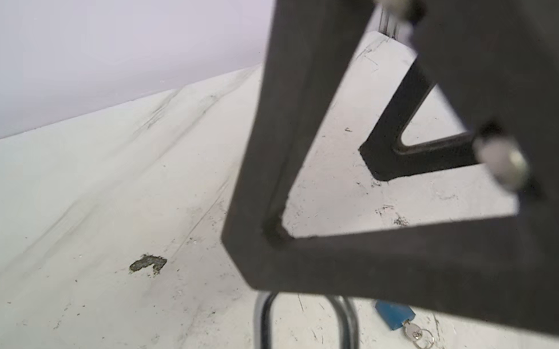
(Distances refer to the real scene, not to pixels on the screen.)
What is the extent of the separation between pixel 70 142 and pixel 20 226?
5.16 inches

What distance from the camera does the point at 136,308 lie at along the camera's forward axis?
0.32 meters

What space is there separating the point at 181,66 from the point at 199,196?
0.27 m

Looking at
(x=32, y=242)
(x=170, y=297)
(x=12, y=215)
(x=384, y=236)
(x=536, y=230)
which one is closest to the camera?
(x=536, y=230)

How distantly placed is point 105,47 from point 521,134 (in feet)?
1.93

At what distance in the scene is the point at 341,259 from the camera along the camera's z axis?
0.07m

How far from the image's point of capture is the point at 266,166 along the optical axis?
2.85 inches

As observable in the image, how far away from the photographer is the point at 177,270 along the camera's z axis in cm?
35.3

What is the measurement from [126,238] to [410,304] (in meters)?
0.37

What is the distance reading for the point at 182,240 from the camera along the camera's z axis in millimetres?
380

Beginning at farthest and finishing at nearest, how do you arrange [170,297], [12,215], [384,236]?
[12,215] > [170,297] > [384,236]

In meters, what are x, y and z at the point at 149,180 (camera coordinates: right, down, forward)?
(-0.144, 0.008, 0.445)

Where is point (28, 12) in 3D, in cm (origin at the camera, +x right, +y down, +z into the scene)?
(-28.7, -17.2, 48.3)

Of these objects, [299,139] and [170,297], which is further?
[170,297]

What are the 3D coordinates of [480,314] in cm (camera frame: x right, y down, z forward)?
(2.7, 1.8, 4.9)

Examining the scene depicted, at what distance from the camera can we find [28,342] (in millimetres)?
302

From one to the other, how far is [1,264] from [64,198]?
0.281ft

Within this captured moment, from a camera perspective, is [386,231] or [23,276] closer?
[386,231]

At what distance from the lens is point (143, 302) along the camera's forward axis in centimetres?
32.8

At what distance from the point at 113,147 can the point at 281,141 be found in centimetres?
46.9

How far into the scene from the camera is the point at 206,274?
349 millimetres

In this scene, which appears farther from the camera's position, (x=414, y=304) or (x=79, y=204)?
(x=79, y=204)

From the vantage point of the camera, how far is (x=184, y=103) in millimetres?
570
